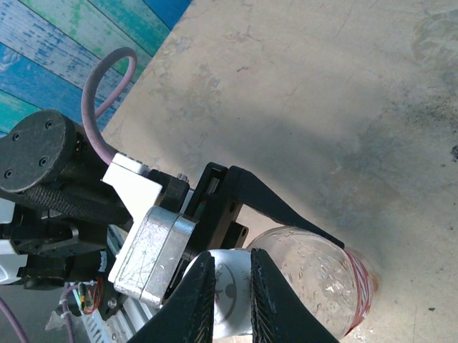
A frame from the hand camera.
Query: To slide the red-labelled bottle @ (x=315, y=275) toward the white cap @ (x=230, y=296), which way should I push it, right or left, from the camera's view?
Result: Left
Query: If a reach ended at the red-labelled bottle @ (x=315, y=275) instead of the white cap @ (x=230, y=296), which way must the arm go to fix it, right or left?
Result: Left
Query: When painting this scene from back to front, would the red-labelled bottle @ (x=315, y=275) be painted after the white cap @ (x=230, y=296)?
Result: No
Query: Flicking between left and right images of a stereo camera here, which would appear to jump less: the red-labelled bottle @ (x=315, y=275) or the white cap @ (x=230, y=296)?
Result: The red-labelled bottle
